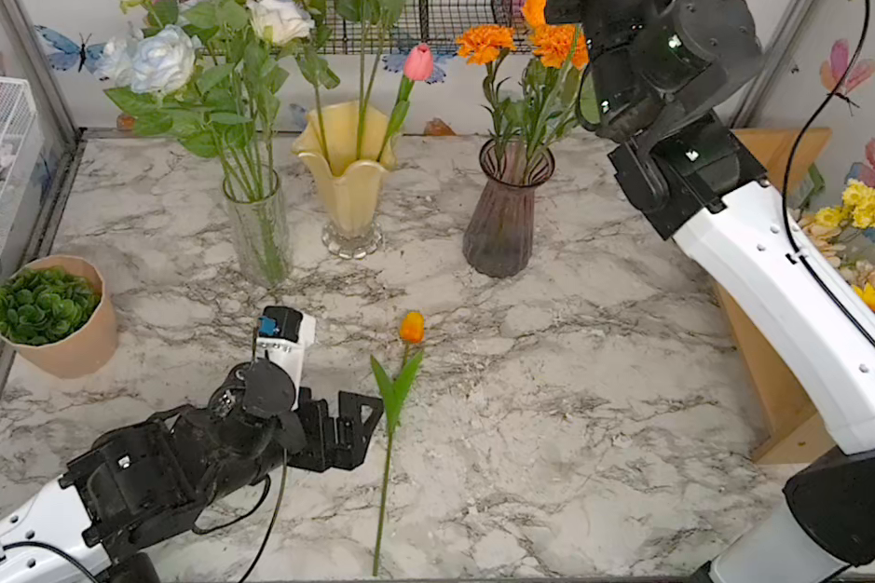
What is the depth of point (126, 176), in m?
1.182
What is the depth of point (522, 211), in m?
0.960
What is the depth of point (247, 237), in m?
0.958
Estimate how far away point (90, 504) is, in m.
0.515
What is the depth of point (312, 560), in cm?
80.9
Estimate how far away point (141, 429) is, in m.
0.560
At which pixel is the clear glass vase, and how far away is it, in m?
(260, 234), 0.978 m
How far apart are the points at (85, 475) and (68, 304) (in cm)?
41.9
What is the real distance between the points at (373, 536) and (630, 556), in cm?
29.6
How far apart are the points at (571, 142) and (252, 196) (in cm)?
58.6
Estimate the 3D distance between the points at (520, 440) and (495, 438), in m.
0.032
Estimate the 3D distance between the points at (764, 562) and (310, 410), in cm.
40.1
